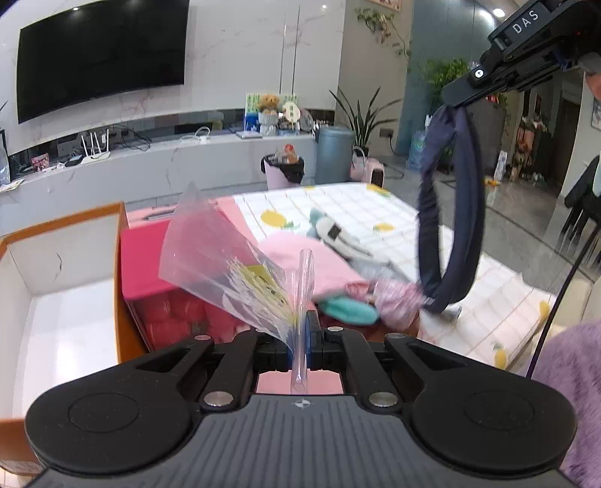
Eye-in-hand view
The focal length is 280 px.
- I'm checking: point 314,144 further than 0.98 m from the camera?
- Yep
- Depth estimate for point 263,145, please. (Unit: metres)
- 1.6 m
- What is the Euclidean distance between point 263,145 and point 142,101 (metres)?
- 0.8 m
